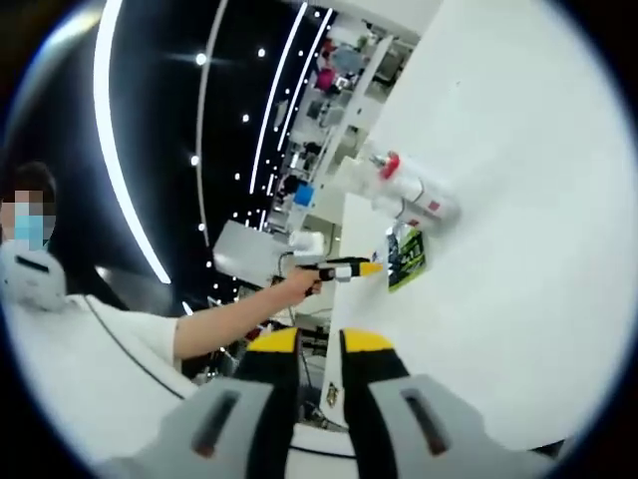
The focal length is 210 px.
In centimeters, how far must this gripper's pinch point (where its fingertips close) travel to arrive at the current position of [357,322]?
38.8

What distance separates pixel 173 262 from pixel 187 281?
859mm

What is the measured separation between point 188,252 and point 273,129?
4.073 metres

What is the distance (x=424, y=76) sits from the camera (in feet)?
1.534

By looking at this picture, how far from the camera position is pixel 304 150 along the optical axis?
5.823 metres

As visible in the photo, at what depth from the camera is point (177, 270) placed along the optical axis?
3.304 meters

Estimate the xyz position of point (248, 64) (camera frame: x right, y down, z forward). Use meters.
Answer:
(-1.292, -3.111, 2.638)

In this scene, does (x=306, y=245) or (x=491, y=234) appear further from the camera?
(x=306, y=245)

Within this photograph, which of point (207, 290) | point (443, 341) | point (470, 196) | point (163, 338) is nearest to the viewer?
point (443, 341)

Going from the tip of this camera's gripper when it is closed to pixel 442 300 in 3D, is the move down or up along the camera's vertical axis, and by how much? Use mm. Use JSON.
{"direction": "down", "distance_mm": 34}

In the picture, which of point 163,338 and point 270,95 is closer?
point 163,338

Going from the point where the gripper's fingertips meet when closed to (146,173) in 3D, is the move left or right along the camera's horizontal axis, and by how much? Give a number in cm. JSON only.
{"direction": "left", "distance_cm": 211.8}

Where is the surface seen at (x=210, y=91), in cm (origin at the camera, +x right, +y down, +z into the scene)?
(-165.1, -219.3, 225.5)

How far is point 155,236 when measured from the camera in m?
2.376

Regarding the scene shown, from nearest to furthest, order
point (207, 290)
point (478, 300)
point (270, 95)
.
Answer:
point (478, 300) → point (270, 95) → point (207, 290)

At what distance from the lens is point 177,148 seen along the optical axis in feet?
7.157

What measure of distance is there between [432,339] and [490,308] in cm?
10.1

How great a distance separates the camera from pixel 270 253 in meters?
4.702

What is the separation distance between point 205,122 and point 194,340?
11.258 ft

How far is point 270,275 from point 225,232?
1543mm

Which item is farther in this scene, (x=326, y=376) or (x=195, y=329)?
(x=326, y=376)

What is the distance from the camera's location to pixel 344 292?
63.1 cm

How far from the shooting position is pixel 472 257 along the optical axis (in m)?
0.217

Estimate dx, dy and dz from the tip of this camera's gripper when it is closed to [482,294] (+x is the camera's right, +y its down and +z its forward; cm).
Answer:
(17.7, 1.2, 5.3)

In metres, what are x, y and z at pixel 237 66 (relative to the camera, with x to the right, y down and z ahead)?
(-1.389, -2.866, 2.424)

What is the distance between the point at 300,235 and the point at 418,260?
23.3 centimetres

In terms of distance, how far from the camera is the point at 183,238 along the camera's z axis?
3239 mm
